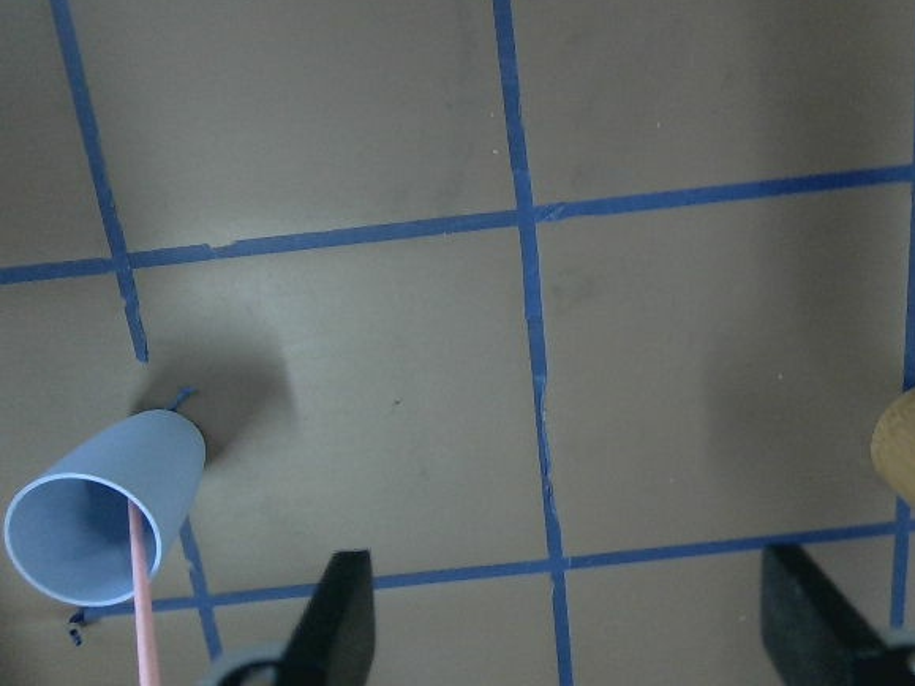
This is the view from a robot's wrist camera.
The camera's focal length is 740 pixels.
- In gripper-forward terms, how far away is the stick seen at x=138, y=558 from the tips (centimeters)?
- 21.2 cm.
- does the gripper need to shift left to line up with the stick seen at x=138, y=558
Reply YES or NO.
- YES.
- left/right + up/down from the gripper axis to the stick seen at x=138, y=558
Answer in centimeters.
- Left by 20.6 cm, down by 9.8 cm.
